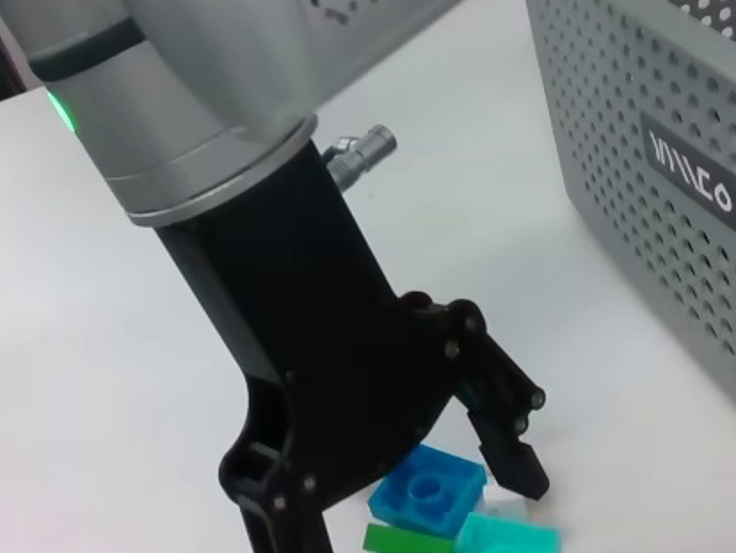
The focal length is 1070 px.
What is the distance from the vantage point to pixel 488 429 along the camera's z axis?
324mm

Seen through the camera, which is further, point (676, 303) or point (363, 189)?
point (363, 189)

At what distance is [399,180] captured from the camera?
558mm

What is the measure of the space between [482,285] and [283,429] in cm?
22.4

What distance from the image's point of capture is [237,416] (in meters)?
0.455

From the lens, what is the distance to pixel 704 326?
0.379m

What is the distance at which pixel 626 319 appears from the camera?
17.25 inches

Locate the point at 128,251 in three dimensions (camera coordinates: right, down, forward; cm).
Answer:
(-12.8, -1.3, 57.3)

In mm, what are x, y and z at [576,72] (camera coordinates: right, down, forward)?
(77, -76, 402)

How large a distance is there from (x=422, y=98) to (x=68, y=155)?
9.15 inches

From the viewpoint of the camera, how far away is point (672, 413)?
1.302 feet

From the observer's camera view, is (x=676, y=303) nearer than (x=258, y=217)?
No

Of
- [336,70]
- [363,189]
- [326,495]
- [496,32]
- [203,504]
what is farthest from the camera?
[496,32]

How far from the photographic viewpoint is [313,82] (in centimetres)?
21.3

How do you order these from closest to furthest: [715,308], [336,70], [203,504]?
[336,70] < [715,308] < [203,504]

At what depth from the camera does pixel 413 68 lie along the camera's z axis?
2.121 ft

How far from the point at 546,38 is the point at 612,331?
11.9 cm

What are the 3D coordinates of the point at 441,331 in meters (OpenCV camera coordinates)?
(0.019, 0.015, 0.286)

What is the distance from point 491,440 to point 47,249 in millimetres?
350

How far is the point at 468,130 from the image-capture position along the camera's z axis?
0.576 meters

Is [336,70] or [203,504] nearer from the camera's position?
[336,70]

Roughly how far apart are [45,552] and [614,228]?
257 millimetres

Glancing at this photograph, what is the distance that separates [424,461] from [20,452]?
0.190m
